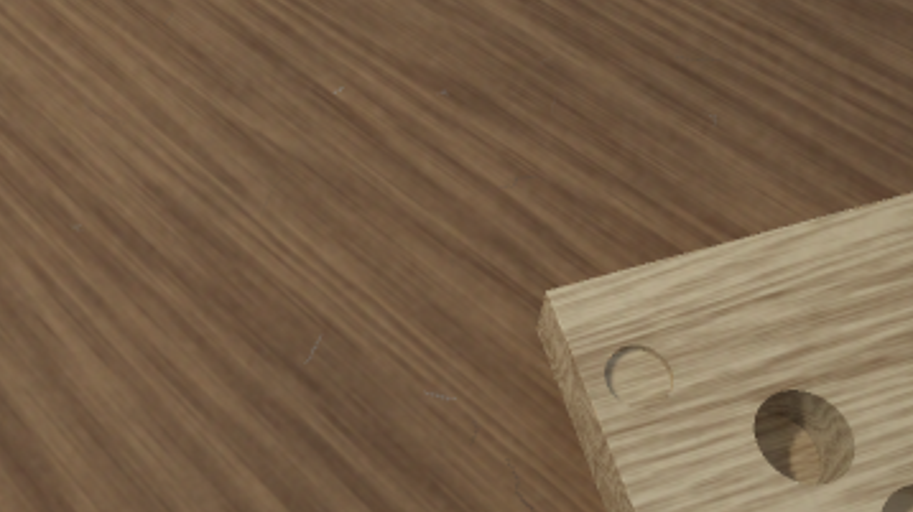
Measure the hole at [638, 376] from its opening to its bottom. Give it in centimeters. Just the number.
0.3
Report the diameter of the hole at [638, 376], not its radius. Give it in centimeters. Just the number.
1.8
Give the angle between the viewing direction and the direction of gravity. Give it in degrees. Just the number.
29
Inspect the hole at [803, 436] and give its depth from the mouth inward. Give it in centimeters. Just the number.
2.0
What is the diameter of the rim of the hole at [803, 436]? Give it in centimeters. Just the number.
2.4
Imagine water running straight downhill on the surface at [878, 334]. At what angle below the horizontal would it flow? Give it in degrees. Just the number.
0
